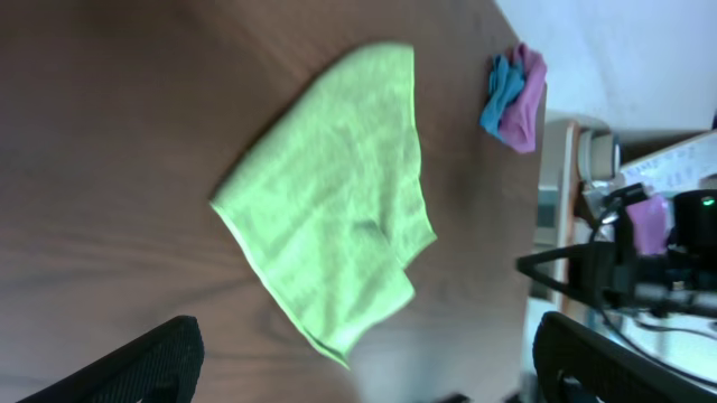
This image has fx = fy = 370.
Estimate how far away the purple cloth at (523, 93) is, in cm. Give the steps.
Physical span: about 20.5 cm
Endpoints: (515, 149), (530, 50)
Span in pixels = sqrt((530 - 515)^2 + (149 - 50)^2) = 100 px
Depth = focal length * physical span / span in pixels = 370 * 20.5 / 100 = 75.8 cm
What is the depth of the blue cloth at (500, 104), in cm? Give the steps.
Physical span: about 13.7 cm
Endpoints: (494, 135), (510, 65)
Span in pixels = sqrt((510 - 494)^2 + (135 - 65)^2) = 72 px
Depth = focal length * physical span / span in pixels = 370 * 13.7 / 72 = 70.4 cm
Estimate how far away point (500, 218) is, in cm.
75.0
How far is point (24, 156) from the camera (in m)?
0.203
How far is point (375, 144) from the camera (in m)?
0.435
